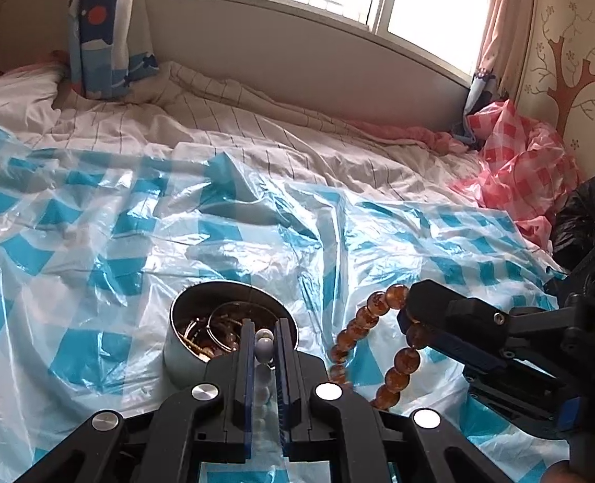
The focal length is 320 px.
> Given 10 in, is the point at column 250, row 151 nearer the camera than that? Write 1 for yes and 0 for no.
0
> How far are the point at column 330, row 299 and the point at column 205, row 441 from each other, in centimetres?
About 27.9 cm.
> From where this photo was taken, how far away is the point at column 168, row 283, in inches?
About 11.3 in.
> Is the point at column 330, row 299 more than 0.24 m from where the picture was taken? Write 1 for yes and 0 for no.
1
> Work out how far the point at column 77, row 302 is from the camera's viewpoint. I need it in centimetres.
About 22.6 cm.
